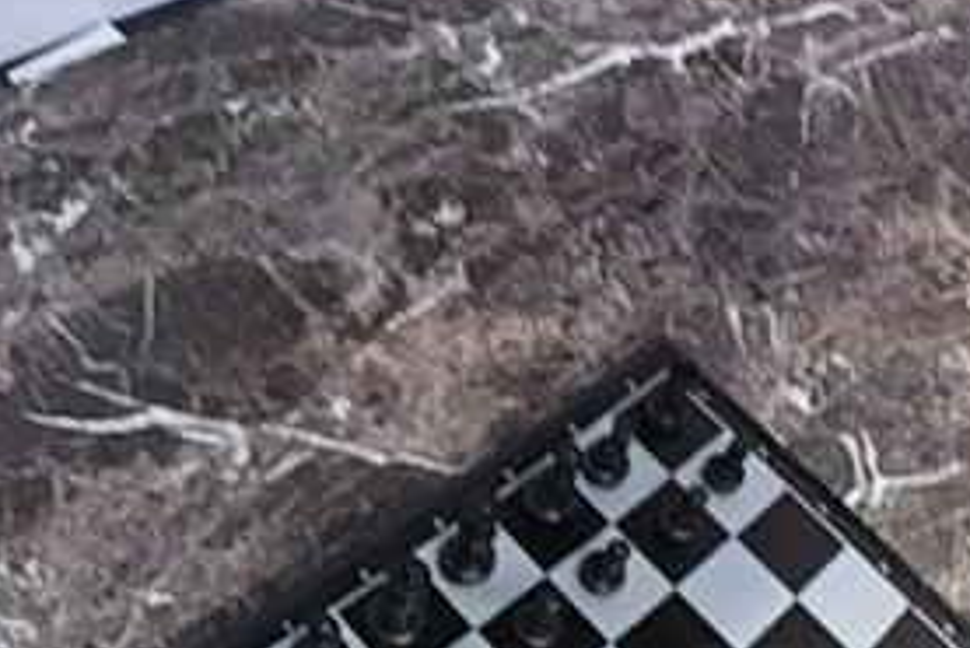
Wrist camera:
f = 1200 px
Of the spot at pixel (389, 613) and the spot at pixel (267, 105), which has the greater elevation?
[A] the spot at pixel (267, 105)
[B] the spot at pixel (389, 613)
[B] the spot at pixel (389, 613)
